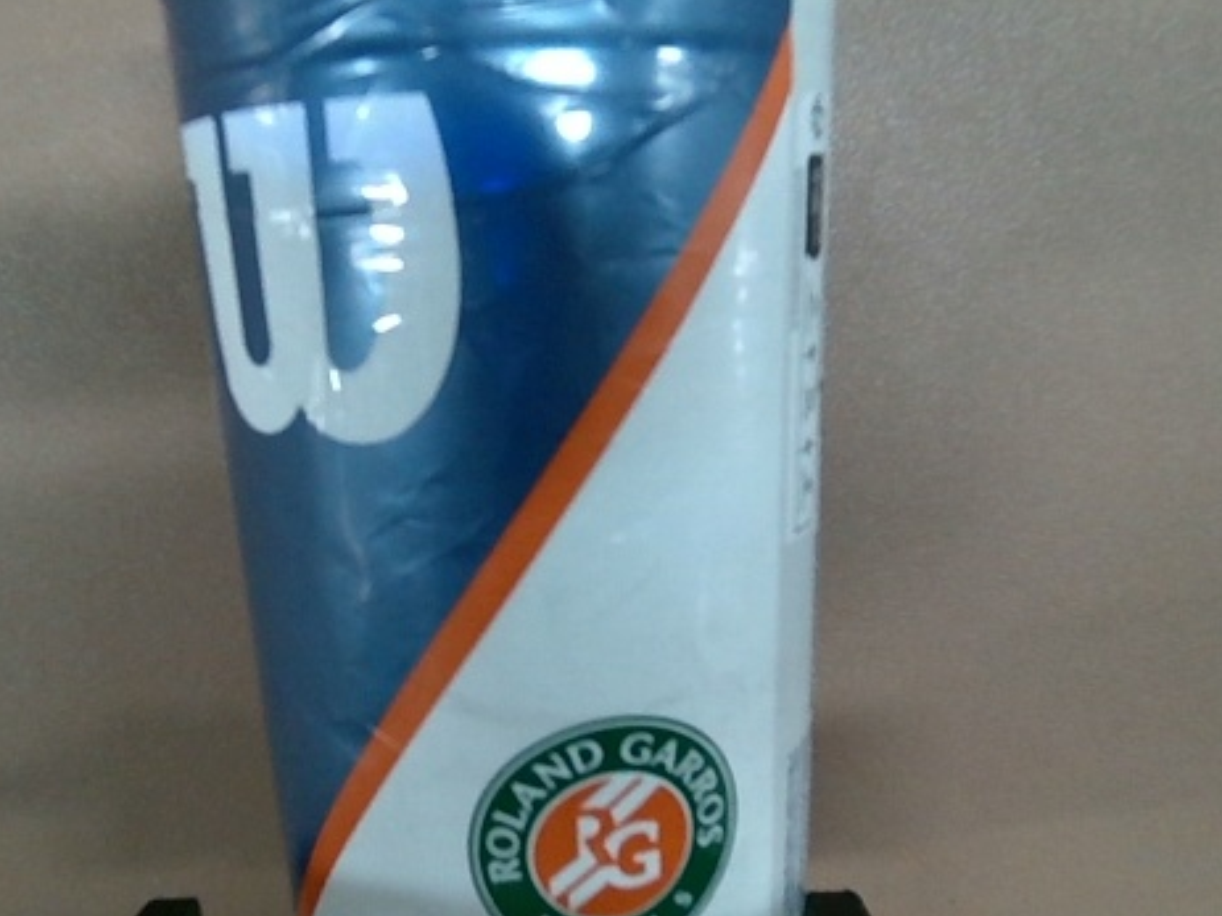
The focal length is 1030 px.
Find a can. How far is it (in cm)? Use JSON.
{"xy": [513, 508], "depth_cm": 9.5}
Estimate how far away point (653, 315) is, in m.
0.092
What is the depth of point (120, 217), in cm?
15.2
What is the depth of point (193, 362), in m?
0.159
